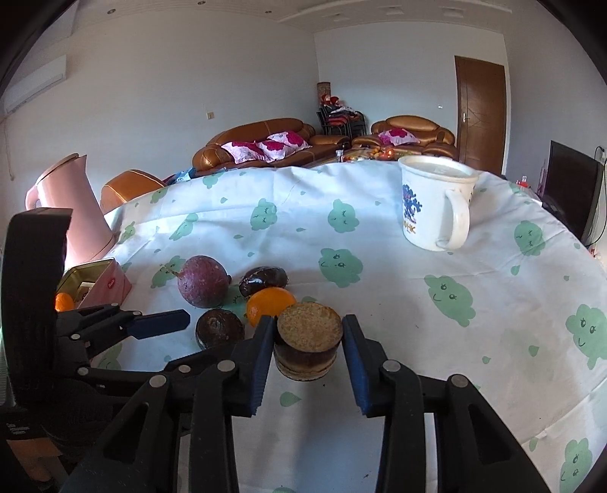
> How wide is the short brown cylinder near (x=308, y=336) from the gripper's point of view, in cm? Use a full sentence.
To grasp the short brown cylinder near (x=308, y=336), the gripper must open about 3.1 cm.
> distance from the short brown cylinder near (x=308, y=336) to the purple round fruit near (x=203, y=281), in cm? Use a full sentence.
A straight line from the short brown cylinder near (x=308, y=336) to the purple round fruit near (x=203, y=281) would be 11.9 cm long.
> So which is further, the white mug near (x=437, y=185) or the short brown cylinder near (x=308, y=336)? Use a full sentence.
Of the pair the white mug near (x=437, y=185) and the short brown cylinder near (x=308, y=336), the one farther out is the white mug.
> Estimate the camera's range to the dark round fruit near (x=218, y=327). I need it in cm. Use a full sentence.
From the viewpoint of this photo, the dark round fruit near (x=218, y=327) is 16.3 cm away.
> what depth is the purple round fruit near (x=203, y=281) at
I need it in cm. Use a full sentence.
The distance from the camera to the purple round fruit near (x=203, y=281) is 18.7 cm.
